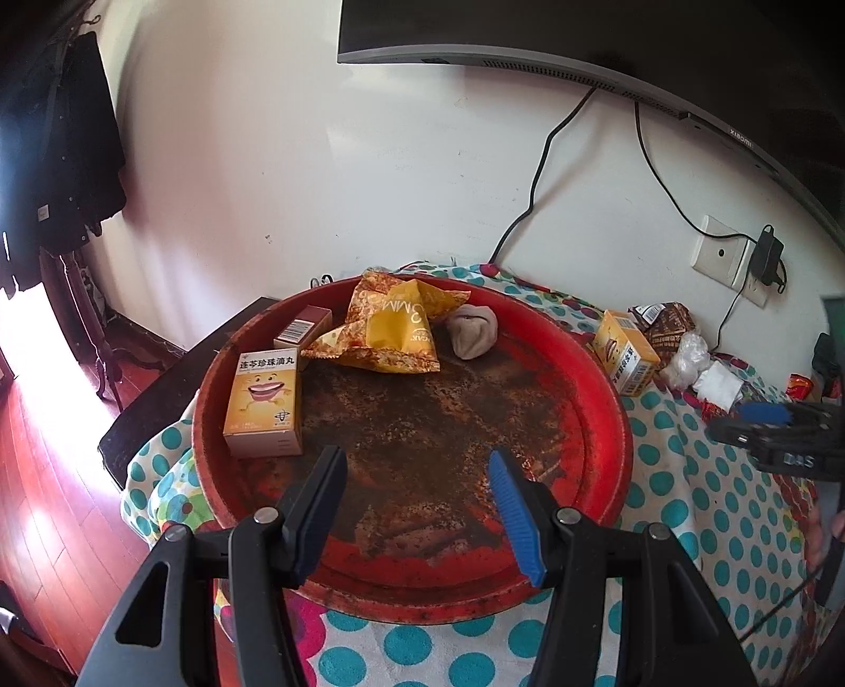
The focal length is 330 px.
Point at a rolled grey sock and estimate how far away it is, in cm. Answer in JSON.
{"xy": [473, 331], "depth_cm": 29.0}
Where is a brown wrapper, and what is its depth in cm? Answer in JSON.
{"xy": [668, 323], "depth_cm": 33.0}
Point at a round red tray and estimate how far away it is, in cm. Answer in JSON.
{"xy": [597, 370], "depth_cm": 25.0}
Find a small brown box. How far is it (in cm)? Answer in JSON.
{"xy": [304, 328], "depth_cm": 27.4}
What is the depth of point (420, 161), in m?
0.402
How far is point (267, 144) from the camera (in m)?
0.450
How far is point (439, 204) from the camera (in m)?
0.434
